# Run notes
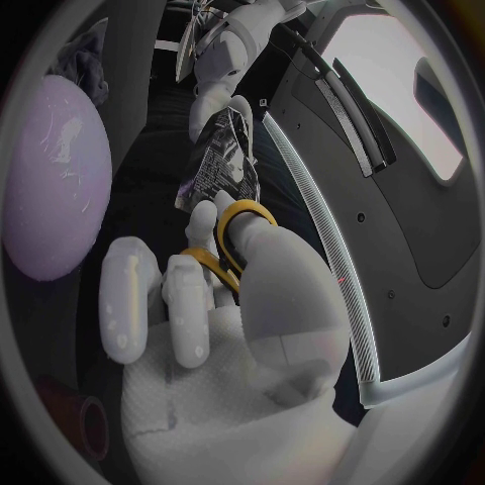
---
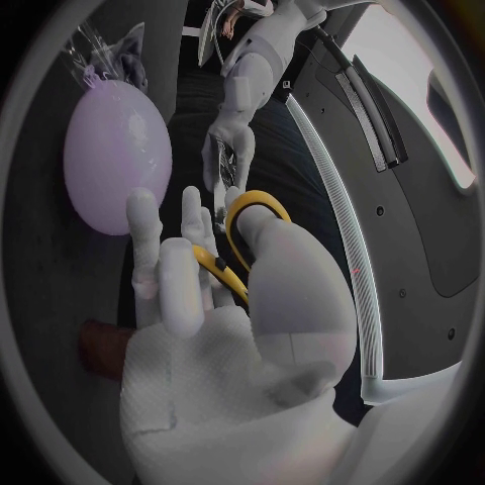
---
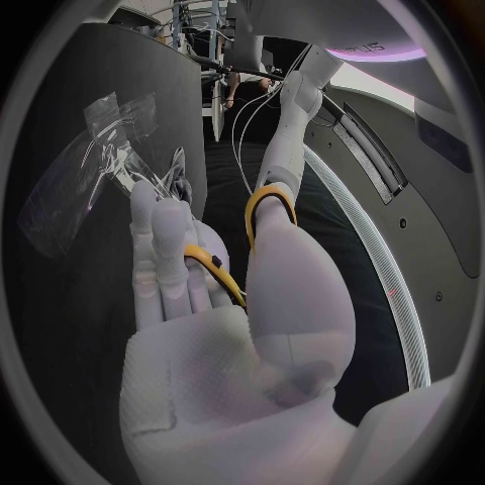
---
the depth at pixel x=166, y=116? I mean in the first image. 1.14 m.
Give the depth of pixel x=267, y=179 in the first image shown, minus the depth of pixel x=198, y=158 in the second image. 0.48 m.
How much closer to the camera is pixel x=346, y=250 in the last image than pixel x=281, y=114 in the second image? 0.70 m.
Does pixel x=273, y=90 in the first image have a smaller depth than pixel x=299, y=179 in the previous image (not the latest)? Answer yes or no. No.
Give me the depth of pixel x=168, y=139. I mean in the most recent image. 0.29 m.
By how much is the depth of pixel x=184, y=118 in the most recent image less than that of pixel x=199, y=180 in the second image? 0.47 m.
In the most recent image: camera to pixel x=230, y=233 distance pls 1.11 m.
